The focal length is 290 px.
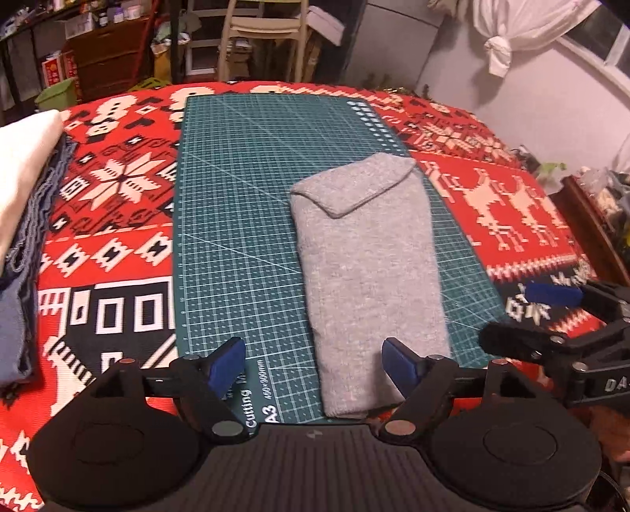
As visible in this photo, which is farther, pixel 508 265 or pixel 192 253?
pixel 508 265

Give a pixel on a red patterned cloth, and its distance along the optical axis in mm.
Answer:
(110, 252), 207 mm

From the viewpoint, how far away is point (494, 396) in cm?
6.6

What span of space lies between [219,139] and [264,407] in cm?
29.0

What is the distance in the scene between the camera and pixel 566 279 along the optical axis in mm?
317

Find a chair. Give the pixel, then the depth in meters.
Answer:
(259, 35), 0.914 meters

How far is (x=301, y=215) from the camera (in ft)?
0.770

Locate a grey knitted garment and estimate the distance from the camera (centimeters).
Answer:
(365, 275), 20.4 centimeters

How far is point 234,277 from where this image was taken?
0.220m

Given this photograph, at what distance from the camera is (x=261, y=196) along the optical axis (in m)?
0.270

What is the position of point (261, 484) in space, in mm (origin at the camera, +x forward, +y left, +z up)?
(44, 10, -39)

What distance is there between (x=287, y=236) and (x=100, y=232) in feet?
0.579

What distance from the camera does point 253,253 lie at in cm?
23.5

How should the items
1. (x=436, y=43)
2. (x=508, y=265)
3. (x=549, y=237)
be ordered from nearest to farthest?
(x=508, y=265)
(x=549, y=237)
(x=436, y=43)

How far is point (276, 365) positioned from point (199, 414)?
0.129 metres

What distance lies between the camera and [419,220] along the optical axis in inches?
9.66

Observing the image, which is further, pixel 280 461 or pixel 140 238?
pixel 140 238

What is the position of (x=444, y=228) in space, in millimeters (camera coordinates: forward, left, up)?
(300, -144, 50)

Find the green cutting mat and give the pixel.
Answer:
[236, 220]

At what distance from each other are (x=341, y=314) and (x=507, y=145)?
149.4 centimetres

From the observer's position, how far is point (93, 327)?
17.3 cm
